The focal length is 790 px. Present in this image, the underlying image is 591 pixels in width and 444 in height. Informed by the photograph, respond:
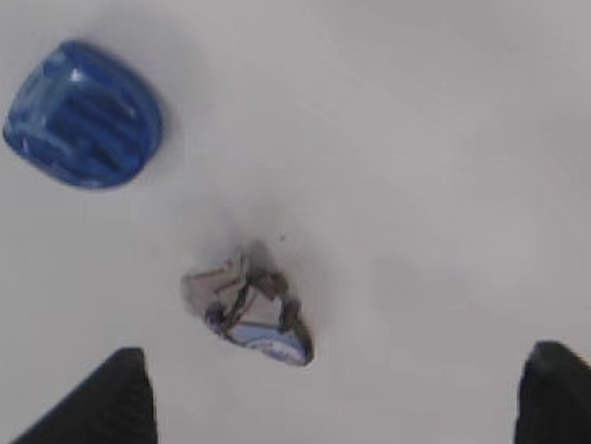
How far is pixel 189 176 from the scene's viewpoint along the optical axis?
246 millimetres

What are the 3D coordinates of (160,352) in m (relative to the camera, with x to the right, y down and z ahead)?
(-0.044, 0.043, 0.267)

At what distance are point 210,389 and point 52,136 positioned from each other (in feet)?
0.327

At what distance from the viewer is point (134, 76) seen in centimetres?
23.4

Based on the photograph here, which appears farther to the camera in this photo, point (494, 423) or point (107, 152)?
point (494, 423)

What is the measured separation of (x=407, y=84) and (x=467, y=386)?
10.4cm

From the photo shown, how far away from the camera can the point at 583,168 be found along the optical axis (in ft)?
0.777

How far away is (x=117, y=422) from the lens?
0.100 m

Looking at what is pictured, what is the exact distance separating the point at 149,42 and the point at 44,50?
31mm

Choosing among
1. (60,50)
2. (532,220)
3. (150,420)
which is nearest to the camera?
(150,420)

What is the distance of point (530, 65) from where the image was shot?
0.228 meters

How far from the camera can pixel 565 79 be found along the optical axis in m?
0.229

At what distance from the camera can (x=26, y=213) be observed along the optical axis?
0.830 ft

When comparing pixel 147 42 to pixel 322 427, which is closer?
pixel 147 42

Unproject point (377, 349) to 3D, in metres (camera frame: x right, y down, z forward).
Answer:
(0.027, 0.042, 0.262)

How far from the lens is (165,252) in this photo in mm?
255

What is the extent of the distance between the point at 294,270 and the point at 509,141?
0.257 ft

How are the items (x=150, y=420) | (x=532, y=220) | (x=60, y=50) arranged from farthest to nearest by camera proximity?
(x=532, y=220)
(x=60, y=50)
(x=150, y=420)

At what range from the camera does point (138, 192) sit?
0.249m

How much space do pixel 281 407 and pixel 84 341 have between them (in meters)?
0.069

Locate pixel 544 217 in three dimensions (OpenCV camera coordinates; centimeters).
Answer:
(7.8, -0.1, 24.3)

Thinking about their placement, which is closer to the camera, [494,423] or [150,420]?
[150,420]

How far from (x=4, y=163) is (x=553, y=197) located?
0.168 metres
